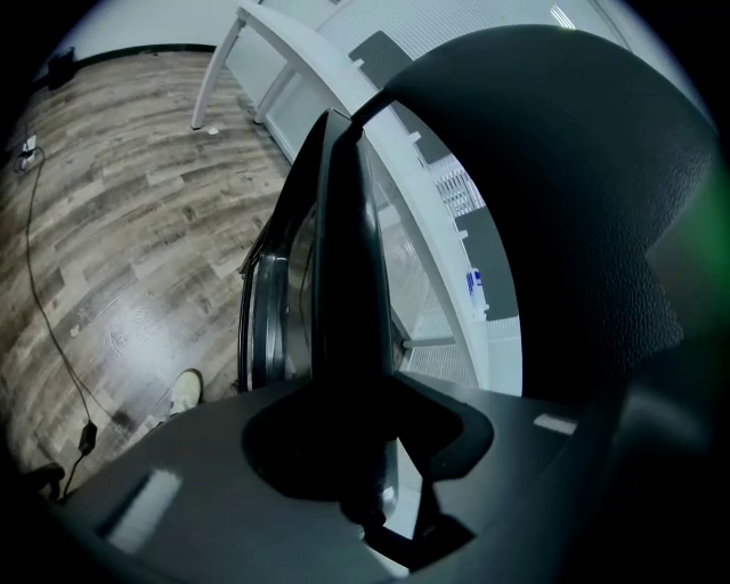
Query: Is pixel <414, 316> located more distant from the camera compared to the chair at pixel <342, 285>? (yes/no)
Result: yes
Query: the depth at pixel <483, 372>, in cm?
Result: Estimated at 71.7 centimeters.
Query: Need depth of pixel <493, 361> from the camera. Measure in cm.
Result: Approximately 103.1 centimeters.
Query: How far is pixel <414, 316> from pixel <476, 303>, in cm?
Result: About 80.2 centimeters apart.
Query: depth check: pixel <467, 203> beyond pixel <203, 334>? (yes/no)
Result: yes
Query: Please tell me the depth of pixel <472, 269> as seen from the camera. Measure in cm.
Result: It's about 73.1 centimeters away.
Query: What depth does the camera see pixel <476, 303> at, in cm?
Result: Its depth is about 68.9 centimeters.
